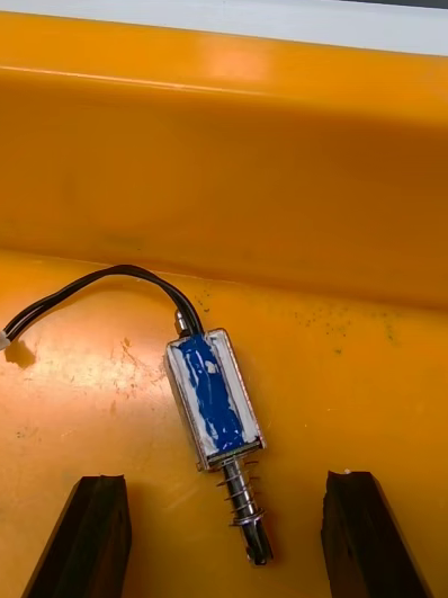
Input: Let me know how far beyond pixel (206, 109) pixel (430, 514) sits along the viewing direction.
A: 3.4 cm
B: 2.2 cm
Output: A: 3.4 cm
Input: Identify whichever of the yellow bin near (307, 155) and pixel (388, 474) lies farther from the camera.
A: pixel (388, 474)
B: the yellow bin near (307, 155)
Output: A: pixel (388, 474)
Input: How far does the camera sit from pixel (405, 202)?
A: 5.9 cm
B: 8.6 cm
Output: B: 8.6 cm
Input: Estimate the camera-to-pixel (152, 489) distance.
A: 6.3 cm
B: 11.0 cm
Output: B: 11.0 cm
